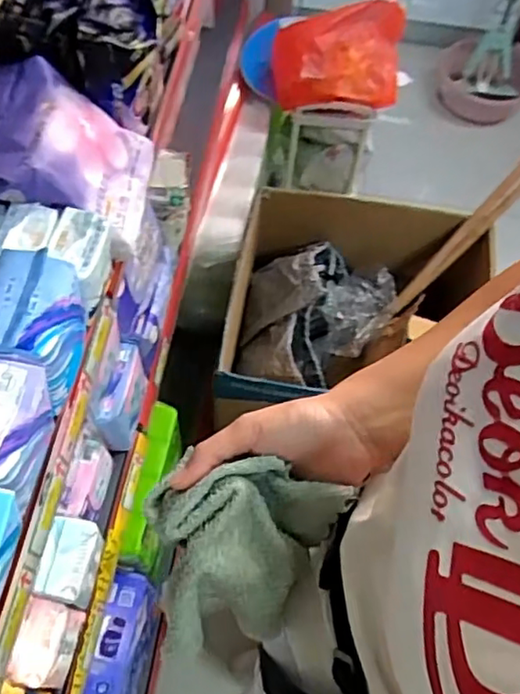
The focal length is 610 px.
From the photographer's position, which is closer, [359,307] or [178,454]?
[178,454]

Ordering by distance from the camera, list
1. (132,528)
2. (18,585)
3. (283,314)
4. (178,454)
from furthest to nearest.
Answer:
(283,314) > (178,454) > (132,528) > (18,585)

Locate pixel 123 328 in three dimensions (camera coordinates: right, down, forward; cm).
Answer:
(-20.4, -2.7, 90.2)

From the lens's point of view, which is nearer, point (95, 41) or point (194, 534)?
point (194, 534)

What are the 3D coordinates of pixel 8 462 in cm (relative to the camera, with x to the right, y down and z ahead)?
(-18.4, 8.4, 43.7)

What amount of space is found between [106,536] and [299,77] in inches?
38.69

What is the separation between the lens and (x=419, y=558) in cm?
27.2

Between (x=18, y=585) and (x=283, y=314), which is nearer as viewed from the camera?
(x=18, y=585)

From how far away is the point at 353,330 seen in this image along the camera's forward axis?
1.354 metres

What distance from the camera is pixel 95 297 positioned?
601 millimetres

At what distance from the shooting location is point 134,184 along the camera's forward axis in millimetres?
669

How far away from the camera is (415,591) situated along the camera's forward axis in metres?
0.269

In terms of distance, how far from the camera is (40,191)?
1.913 feet

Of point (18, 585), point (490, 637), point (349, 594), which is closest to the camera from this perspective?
point (490, 637)

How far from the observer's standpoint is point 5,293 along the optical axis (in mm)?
498

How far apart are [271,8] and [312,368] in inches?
43.77

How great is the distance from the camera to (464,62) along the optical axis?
2188mm

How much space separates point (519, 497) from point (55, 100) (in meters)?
0.563

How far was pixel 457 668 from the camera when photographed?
0.762 ft

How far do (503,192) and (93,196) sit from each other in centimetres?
96.9

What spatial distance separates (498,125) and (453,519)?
2240 millimetres

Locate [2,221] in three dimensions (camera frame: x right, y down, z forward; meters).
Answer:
(-0.245, -0.118, 0.577)

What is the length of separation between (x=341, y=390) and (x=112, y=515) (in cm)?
59.4
